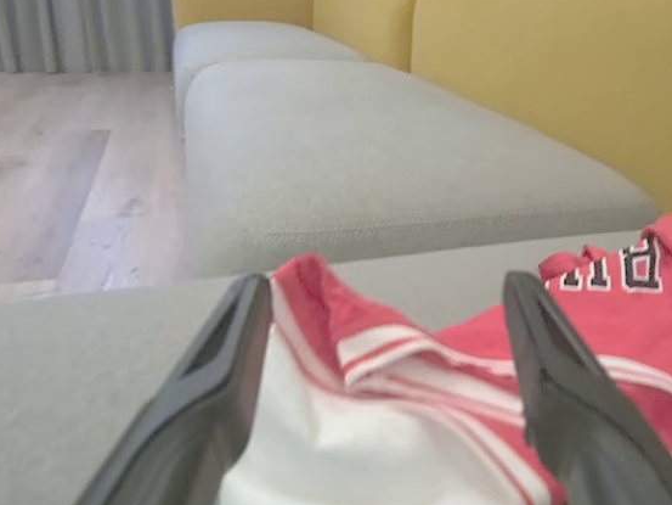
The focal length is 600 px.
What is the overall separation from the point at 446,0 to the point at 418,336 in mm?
1343

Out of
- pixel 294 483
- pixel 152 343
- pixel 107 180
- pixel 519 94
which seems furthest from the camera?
pixel 107 180

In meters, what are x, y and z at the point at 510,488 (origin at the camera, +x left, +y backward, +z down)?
(-0.061, -0.204, 0.083)

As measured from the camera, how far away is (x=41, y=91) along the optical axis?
9.318ft

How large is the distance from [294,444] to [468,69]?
123.9 centimetres

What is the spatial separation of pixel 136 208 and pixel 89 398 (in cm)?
133.5

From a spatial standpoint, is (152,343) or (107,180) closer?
(152,343)

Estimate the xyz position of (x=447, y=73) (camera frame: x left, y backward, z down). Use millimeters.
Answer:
(-274, -1420, -434)

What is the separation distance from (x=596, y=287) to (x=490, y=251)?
0.464 ft

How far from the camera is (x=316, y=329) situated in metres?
0.252

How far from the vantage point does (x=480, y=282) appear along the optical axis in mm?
404

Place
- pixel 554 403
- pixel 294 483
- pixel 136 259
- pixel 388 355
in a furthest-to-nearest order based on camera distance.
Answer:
pixel 136 259 → pixel 388 355 → pixel 294 483 → pixel 554 403

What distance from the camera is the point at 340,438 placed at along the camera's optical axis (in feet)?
0.713

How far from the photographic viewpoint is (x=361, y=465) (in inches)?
8.45

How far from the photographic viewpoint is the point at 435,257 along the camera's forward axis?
449 mm

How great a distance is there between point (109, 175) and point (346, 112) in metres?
1.067

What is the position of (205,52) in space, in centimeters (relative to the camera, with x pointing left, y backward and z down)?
(38.7, -181.9, -60.3)

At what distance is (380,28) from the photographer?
5.879ft

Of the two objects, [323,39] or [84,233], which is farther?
[323,39]

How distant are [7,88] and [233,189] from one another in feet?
8.962

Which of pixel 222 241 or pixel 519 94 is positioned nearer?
pixel 222 241

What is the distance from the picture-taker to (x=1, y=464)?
0.834 feet

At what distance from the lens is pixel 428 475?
0.214 meters
